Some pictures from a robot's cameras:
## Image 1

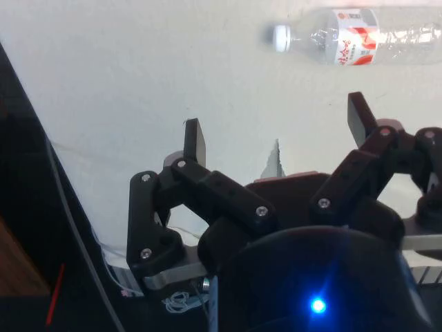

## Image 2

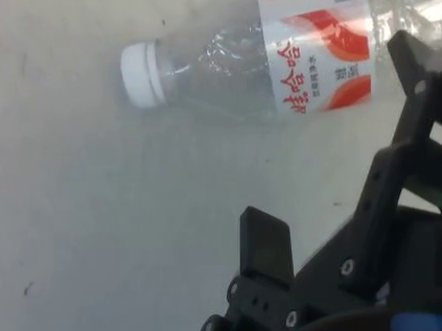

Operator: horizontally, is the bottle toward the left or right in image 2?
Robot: right
